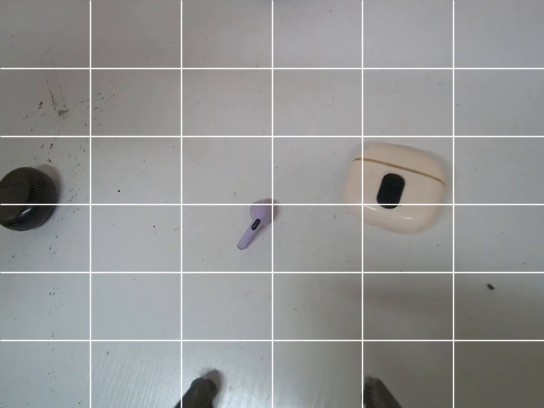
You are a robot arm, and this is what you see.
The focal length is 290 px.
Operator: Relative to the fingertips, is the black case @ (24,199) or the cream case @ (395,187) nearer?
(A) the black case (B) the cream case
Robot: B
